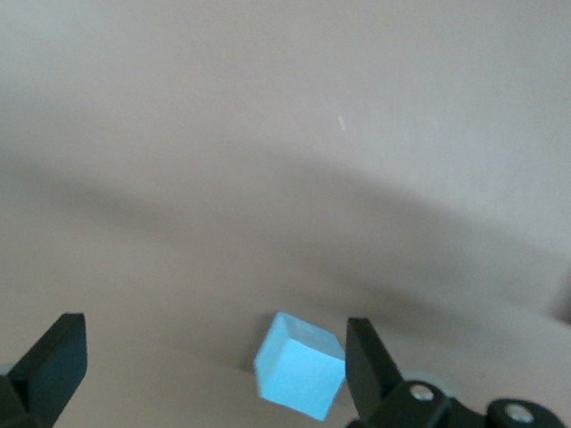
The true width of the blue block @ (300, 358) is 8.0 centimetres.
